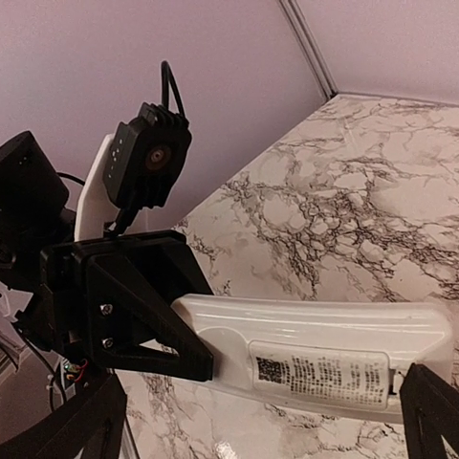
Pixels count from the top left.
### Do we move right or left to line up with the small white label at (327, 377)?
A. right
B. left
A. right

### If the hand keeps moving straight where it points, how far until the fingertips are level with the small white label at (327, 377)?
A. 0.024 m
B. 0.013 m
B. 0.013 m

